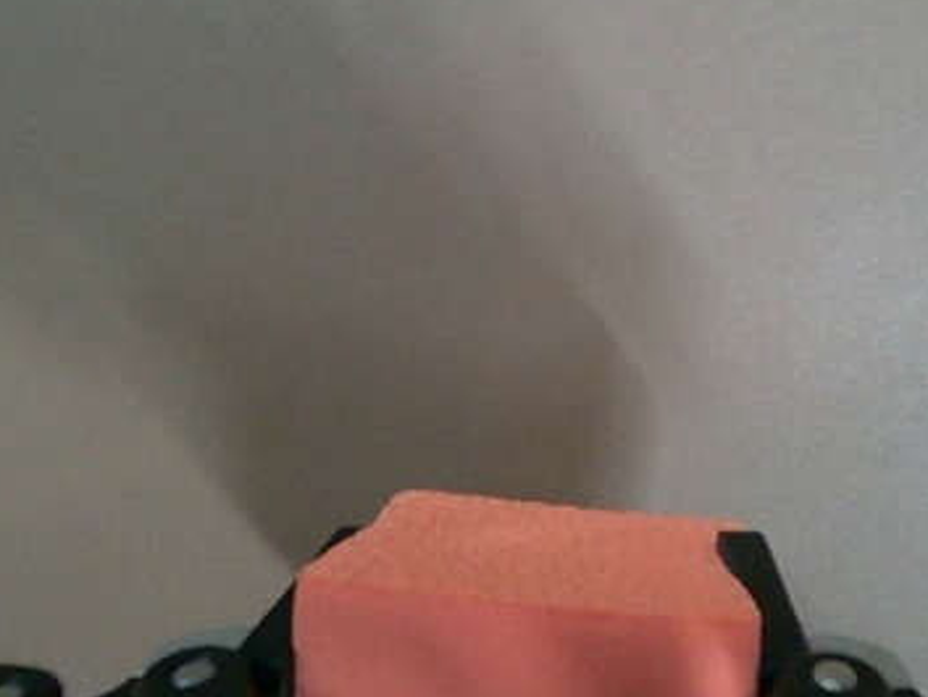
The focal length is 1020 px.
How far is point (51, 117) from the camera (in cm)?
20.1
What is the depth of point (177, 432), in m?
0.21
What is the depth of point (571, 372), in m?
0.21
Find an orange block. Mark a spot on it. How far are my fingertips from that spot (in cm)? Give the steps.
Where the fingertips would meet: at (549, 612), depth: about 16.4 cm
Orange block: at (527, 674), depth: about 11.9 cm
Ahead = object depth - fingertip depth = 11.9 - 16.4 = -4.5 cm
Right of the fingertips: about 0.0 cm
Down from the fingertips: about -1.0 cm
Straight-line distance = sqrt(ahead^2 + right^2 + down^2) = sqrt((-4.5)^2 + 0.0^2 + (-1.0)^2) = 4.6 cm
